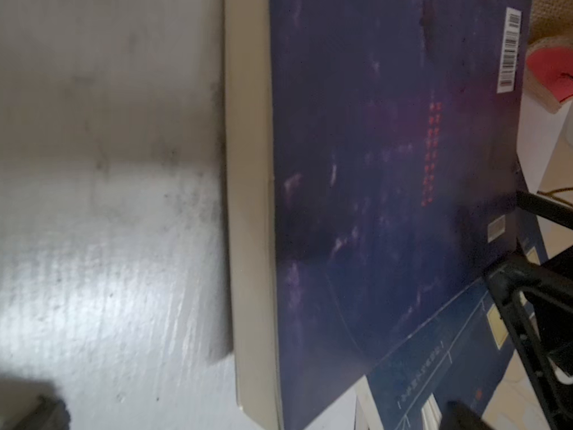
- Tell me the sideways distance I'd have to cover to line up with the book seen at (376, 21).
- Right: 3.7 cm
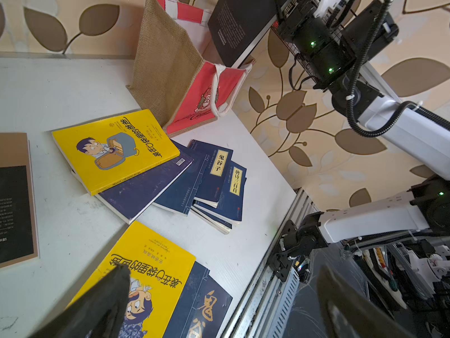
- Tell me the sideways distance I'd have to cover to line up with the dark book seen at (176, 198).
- Left: 10.6 cm
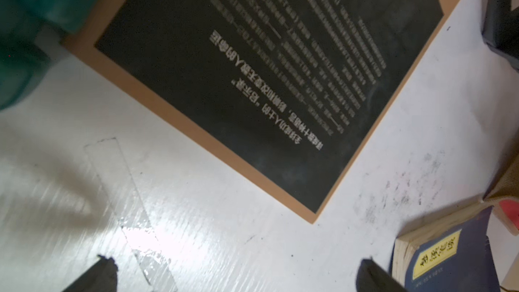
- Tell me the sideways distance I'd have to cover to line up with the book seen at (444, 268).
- Right: 22.8 cm
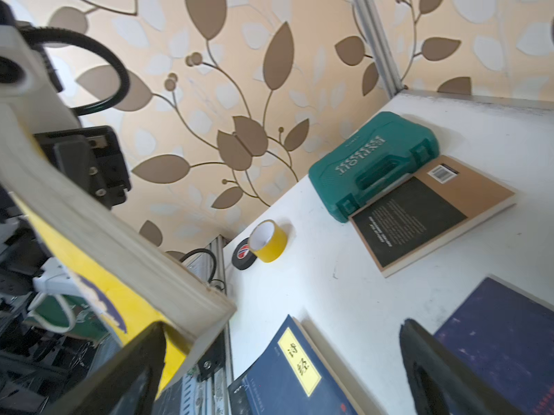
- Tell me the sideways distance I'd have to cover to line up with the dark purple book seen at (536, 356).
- Right: 24.5 cm
